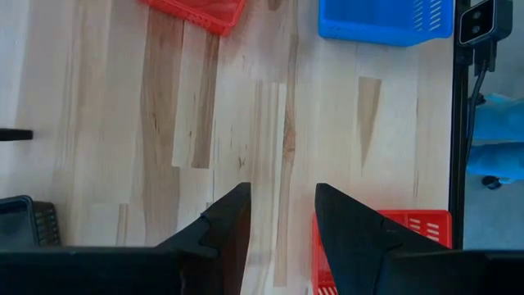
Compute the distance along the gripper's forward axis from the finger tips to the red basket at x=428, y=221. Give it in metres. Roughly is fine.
Estimated 0.17m.
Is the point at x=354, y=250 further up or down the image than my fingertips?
In the image, the point at x=354, y=250 appears further down.
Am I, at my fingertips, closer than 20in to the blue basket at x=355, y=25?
yes
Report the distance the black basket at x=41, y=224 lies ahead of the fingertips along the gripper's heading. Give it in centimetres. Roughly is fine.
13cm along the approach axis.
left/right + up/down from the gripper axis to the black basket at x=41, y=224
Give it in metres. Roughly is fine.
Move the gripper 0.23m to the left and 0.10m down.
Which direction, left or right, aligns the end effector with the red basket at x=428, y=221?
right
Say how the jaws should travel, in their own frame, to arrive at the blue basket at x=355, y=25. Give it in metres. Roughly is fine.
Using the gripper's own axes, the move from the fingertips to the blue basket at x=355, y=25 is 0.09m to the right, 0.09m up and 0.23m forward.
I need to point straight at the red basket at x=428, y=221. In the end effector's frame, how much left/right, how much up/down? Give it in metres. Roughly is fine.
To center the red basket at x=428, y=221 on the tool axis, the gripper moves 0.18m to the right and 0.13m down.
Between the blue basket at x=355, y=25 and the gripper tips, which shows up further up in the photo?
The blue basket at x=355, y=25 is further up in the photo.
